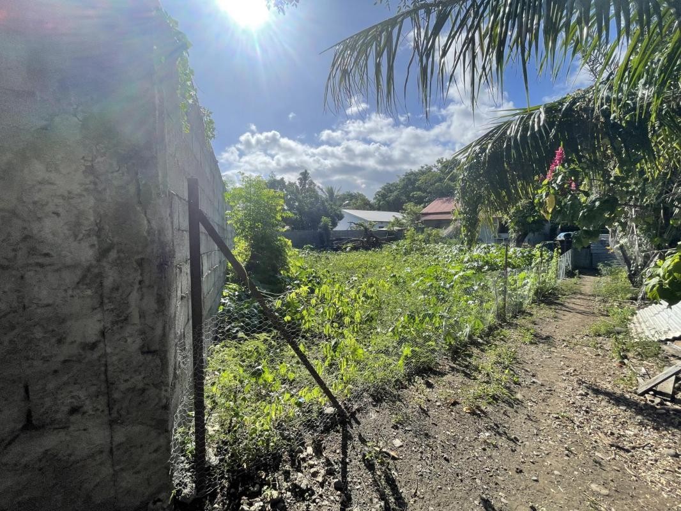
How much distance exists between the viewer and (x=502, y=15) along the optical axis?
1873 millimetres

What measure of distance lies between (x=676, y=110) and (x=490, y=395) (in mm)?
3070

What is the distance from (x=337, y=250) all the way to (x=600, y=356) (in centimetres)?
1725

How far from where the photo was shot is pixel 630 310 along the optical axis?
18.2ft

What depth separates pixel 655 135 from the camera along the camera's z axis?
119 inches

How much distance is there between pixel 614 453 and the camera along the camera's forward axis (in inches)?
89.7

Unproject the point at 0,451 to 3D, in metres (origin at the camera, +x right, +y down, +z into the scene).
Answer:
(-1.27, 0.74, 1.18)

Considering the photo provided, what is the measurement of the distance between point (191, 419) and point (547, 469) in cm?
236

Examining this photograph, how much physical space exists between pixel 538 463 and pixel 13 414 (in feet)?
9.48

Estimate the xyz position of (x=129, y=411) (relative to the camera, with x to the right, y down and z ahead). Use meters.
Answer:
(-0.89, 0.65, 1.32)

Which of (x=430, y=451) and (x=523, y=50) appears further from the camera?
(x=430, y=451)

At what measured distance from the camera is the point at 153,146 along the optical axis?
1317 mm

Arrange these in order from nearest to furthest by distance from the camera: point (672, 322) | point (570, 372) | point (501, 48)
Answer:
point (501, 48)
point (570, 372)
point (672, 322)

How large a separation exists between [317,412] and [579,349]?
149 inches

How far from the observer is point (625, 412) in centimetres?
276

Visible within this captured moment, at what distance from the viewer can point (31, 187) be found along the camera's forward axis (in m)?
1.15

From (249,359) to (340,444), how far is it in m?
1.07

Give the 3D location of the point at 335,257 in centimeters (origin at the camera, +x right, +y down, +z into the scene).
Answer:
(-24, 10, 1398)

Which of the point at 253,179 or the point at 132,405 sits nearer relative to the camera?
the point at 132,405

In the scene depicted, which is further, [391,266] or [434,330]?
[391,266]

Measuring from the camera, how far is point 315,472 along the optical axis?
78.0 inches

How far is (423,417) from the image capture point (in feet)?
8.51

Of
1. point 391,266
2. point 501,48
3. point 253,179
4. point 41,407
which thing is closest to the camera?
point 41,407
